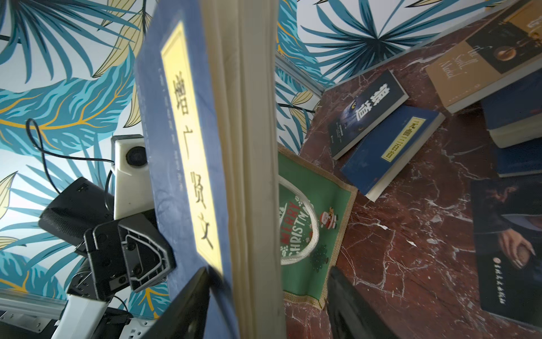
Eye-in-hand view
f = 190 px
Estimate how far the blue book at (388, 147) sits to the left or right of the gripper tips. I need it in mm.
Something like 252 mm to the right.
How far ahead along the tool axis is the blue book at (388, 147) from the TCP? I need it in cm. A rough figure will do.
31 cm forward.
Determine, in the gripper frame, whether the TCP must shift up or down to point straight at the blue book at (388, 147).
Move down.
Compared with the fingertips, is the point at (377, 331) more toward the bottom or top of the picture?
The point at (377, 331) is closer to the bottom edge than the fingertips.
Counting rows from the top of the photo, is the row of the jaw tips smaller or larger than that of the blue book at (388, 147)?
The row number is larger for the jaw tips.
